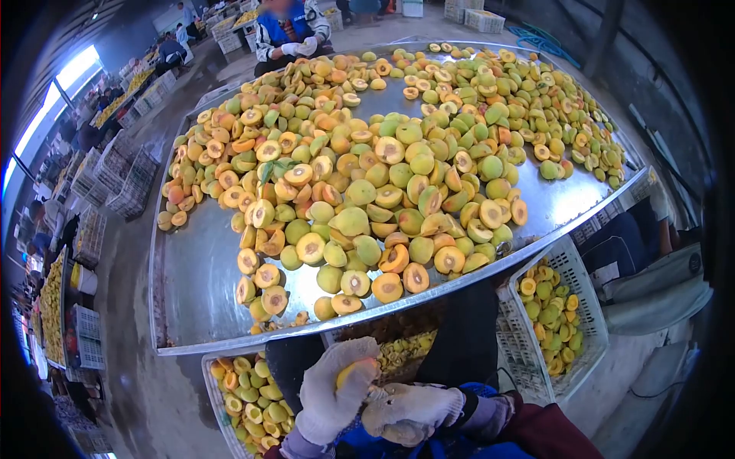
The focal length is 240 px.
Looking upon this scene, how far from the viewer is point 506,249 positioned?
0.461 meters

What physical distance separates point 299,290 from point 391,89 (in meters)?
0.770

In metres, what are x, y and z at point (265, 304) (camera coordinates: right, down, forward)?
(-0.202, 0.164, 0.454)

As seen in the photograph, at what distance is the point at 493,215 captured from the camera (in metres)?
0.491

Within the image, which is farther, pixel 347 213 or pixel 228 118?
pixel 228 118

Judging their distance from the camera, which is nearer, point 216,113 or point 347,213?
point 347,213

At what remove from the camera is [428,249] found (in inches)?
18.50

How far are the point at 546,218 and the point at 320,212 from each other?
0.622 meters

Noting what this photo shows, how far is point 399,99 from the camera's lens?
759mm

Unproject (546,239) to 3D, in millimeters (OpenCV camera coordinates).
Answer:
(460, 29, 445)

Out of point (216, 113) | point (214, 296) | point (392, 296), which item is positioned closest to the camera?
point (392, 296)

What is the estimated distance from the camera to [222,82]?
185.6 cm

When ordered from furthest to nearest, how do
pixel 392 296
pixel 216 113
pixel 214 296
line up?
pixel 216 113
pixel 214 296
pixel 392 296

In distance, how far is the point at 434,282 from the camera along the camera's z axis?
1.632 ft

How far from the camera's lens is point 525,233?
1.668 feet

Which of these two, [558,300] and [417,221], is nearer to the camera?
[417,221]

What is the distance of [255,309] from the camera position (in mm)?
474

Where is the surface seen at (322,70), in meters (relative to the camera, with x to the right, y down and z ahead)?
(-0.143, -0.602, 0.746)

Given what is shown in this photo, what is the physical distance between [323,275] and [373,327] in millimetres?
337

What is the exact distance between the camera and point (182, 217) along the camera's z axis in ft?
2.010

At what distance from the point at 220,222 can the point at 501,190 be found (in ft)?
2.607

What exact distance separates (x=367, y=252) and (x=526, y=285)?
60.5 cm

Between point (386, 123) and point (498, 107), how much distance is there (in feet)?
1.246
